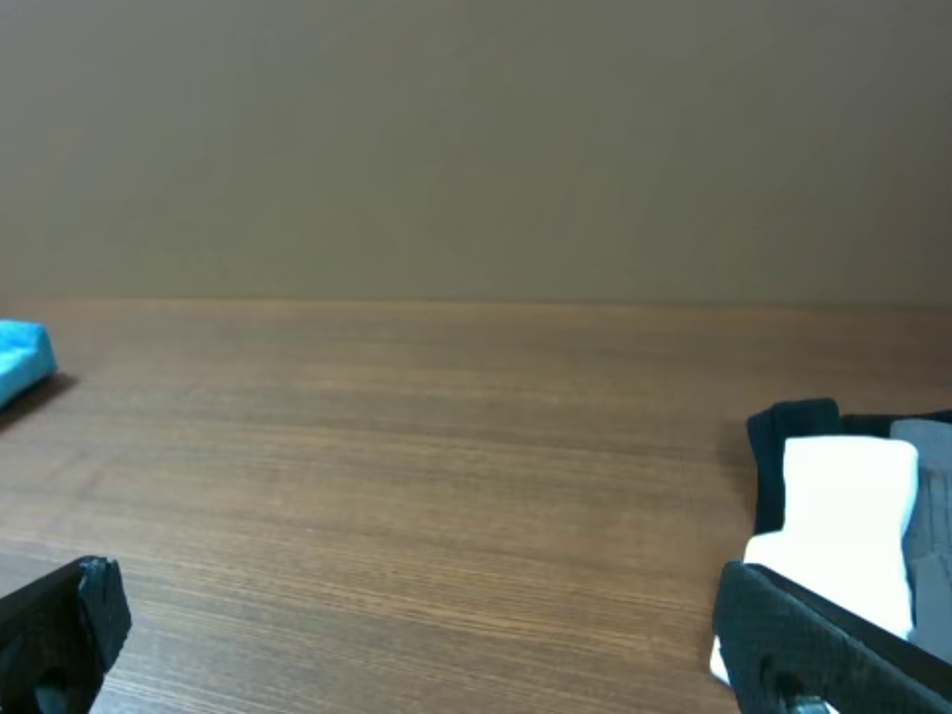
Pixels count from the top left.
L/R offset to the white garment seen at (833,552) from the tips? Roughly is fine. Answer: right by 19 cm
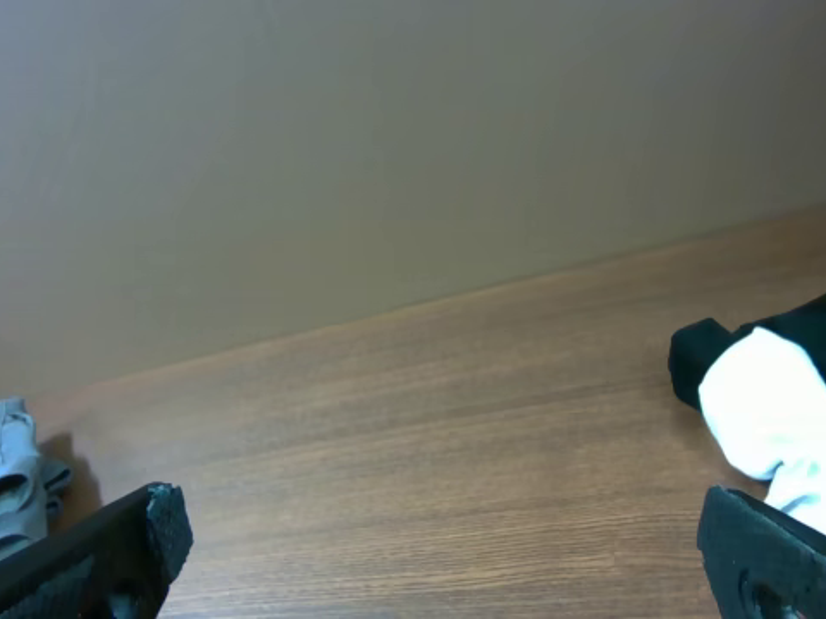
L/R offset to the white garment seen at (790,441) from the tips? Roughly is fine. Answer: right by 18 cm
